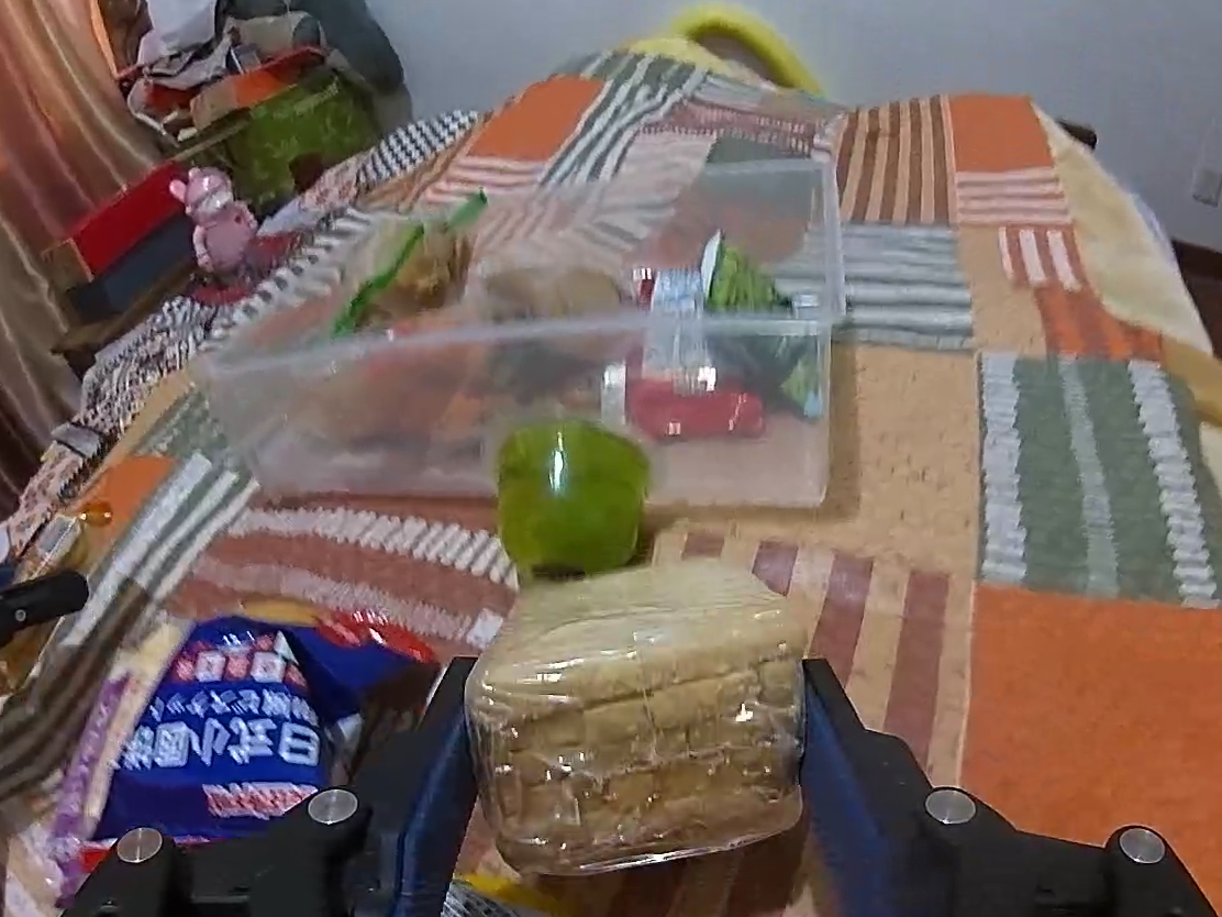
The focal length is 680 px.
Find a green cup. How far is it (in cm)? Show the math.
Pixel: (571, 515)
Opposite edges: (497, 501), (647, 496)
Apparent span = sqrt((647 - 497)^2 + (501 - 496)^2) = 150 px
Physical span: about 4.4 cm
Distance = focal length * physical span / apparent span = 680 * 4.4 / 150 = 19.9 cm
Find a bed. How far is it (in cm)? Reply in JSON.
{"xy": [1136, 696], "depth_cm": 14.3}
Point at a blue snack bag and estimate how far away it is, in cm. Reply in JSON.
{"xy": [214, 740], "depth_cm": 12.7}
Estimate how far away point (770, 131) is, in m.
0.608
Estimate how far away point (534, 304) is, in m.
0.259
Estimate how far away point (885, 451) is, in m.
0.232
